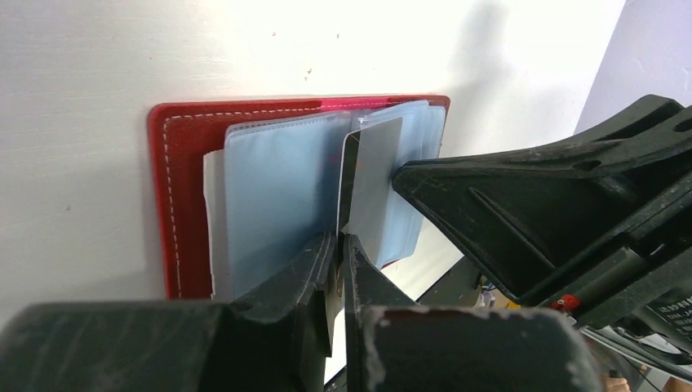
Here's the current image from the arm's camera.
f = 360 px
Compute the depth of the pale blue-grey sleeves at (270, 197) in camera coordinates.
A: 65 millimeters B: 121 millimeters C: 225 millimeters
B
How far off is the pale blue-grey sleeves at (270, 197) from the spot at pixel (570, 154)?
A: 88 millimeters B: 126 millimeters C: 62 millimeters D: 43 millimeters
B
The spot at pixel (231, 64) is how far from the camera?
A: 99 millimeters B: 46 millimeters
A
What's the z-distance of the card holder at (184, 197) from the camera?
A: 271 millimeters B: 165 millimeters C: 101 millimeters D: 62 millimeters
C
